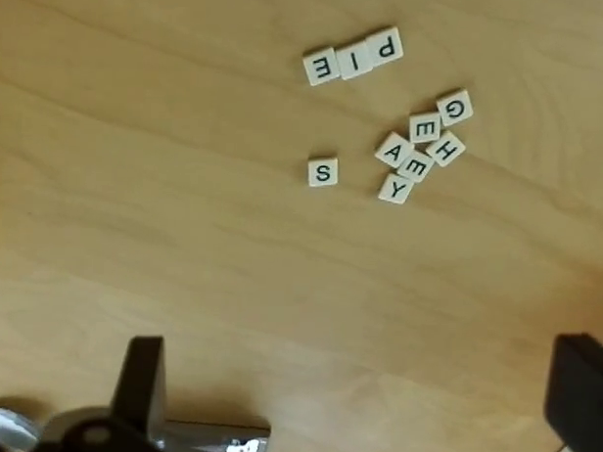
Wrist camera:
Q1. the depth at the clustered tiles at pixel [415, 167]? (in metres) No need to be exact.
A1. Estimated at 0.48 m.

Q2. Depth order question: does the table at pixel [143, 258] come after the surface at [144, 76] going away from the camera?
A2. Yep

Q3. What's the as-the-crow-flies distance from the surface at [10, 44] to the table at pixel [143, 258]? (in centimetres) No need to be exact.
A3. Roughly 17 cm.

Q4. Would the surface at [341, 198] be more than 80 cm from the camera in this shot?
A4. Nope

